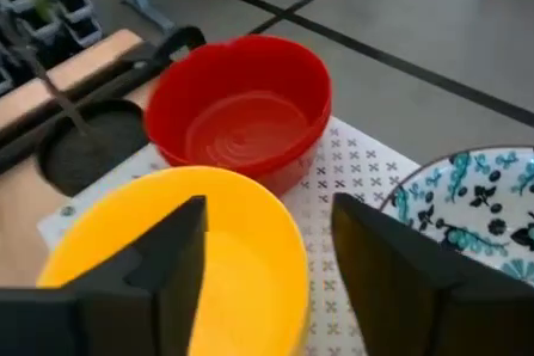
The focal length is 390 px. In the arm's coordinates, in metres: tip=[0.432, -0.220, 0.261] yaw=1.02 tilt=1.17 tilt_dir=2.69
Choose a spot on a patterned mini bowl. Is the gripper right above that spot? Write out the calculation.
Patterned mini bowl: at (507, 202)
Where the gripper would land: (292, 297)
Error right in the image ≈ 0.091 m
Error up in the image ≈ 0.031 m
Image right, in the arm's axes = (cos(yaw), sin(yaw)) = (cos(1.02), sin(1.02)) = (0.523, 0.852)
Image up, in the arm's axes = (-sin(yaw), cos(yaw)) = (-0.852, 0.523)
Move = error right × image right + error up × image up = 0.091 × (0.523, 0.852) + 0.031 × (-0.852, 0.523) = (0.021, 0.094) m
Goal = tip + move = (0.432, -0.220) + (0.021, 0.094) = (0.453, -0.126) m
Distance to move = √(0.021² + 0.094²) = 0.096 m
Lined up (within 0.02 m)? 0.096 ≥ 0.02, so no
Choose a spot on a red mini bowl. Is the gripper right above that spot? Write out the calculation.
Red mini bowl: at (239, 111)
Where the gripper would land: (292, 297)
Error right in the image ≈ -0.026 m
Error up in the image ≈ 0.160 m
Image right, in the arm's axes = (cos(yaw), sin(yaw)) = (cos(1.02), sin(1.02)) = (0.523, 0.852)
Image up, in the arm's axes = (-sin(yaw), cos(yaw)) = (-0.852, 0.523)
Move = error right × image right + error up × image up = -0.026 × (0.523, 0.852) + 0.160 × (-0.852, 0.523) = (-0.150, 0.062) m
Goal = tip + move = (0.432, -0.220) + (-0.150, 0.062) = (0.282, -0.158) m
Distance to move = √((-0.150)² + 0.062²) = 0.162 m
Lined up (within 0.02 m)? 0.162 ≥ 0.02, so no
